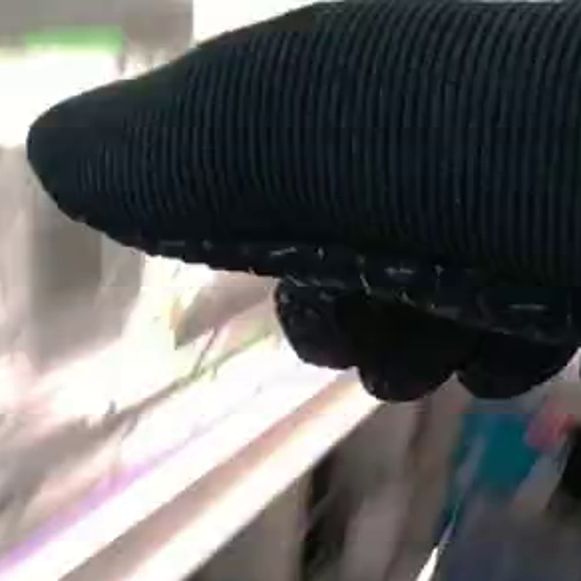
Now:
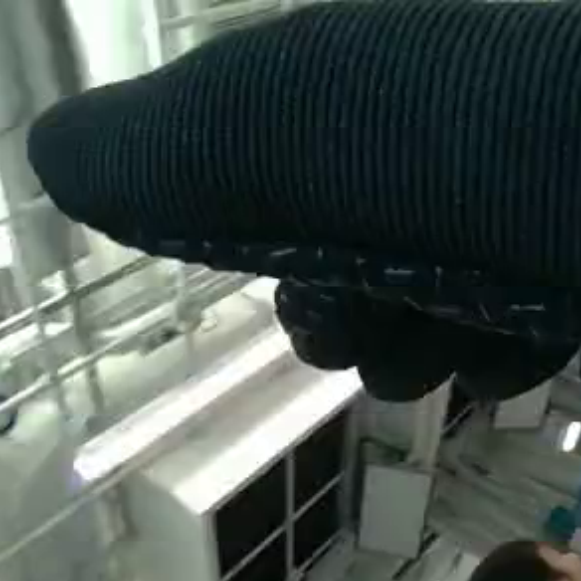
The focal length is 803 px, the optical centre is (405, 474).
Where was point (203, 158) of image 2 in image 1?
on the gripper
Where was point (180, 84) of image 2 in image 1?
on the gripper
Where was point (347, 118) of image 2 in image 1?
on the gripper
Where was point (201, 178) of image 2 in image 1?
on the gripper
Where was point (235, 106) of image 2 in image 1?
on the gripper
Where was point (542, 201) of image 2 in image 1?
on the gripper
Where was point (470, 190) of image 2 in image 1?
on the gripper
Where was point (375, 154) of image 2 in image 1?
on the gripper
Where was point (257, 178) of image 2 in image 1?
on the gripper
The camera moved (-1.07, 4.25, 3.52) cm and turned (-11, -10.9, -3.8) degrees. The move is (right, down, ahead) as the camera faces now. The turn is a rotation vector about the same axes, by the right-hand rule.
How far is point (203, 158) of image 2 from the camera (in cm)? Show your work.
Match in image 1: it moves with the camera, so can't triangulate
Depth by eye ≈ 8.3 cm
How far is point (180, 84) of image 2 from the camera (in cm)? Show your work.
Match in image 1: it moves with the camera, so can't triangulate
Depth by eye ≈ 8.4 cm
